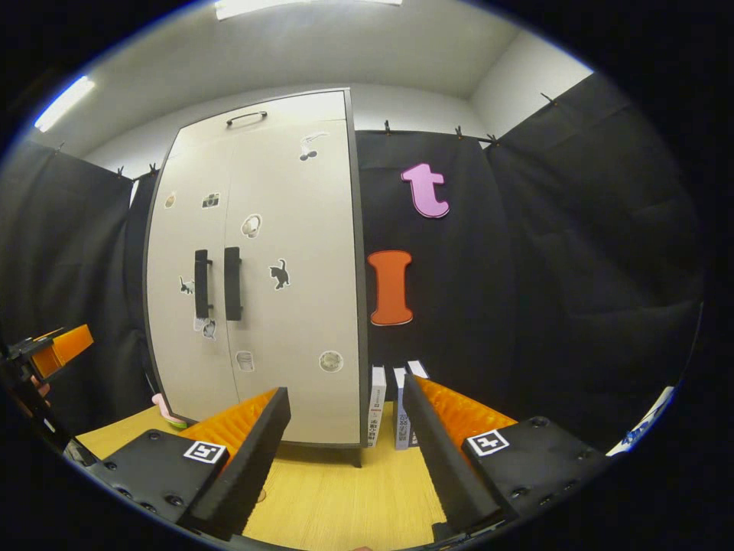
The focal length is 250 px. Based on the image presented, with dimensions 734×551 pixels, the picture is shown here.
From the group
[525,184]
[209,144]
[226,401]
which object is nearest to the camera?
[226,401]

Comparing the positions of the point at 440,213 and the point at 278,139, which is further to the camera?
the point at 440,213

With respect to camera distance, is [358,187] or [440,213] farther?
[440,213]

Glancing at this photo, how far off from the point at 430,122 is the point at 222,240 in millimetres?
1349

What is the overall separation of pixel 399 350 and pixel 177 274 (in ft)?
2.72

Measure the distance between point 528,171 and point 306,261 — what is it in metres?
1.06

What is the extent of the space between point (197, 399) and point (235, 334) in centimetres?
24.4

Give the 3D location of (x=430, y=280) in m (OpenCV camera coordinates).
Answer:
(0.253, 0.022, 0.956)

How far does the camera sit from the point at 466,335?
0.94m

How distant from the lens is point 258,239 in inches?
16.73

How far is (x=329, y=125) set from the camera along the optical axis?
0.45m

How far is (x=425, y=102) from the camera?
1.35 metres

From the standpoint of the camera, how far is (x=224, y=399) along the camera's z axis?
401 mm

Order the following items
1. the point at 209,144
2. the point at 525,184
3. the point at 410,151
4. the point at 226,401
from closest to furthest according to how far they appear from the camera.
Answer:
the point at 226,401, the point at 209,144, the point at 525,184, the point at 410,151

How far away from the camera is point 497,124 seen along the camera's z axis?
1.33 m

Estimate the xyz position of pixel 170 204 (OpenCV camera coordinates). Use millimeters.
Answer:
(-470, -204, 431)

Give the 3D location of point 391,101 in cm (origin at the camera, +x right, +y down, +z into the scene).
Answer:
(21.6, -133.3, 125.6)

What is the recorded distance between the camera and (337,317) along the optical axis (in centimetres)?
41.3

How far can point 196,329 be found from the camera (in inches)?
16.17

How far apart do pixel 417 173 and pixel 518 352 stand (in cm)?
99.8

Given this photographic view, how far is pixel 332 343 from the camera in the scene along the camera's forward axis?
40.9 cm

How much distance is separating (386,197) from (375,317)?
1.832 feet

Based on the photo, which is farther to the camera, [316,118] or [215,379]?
[316,118]
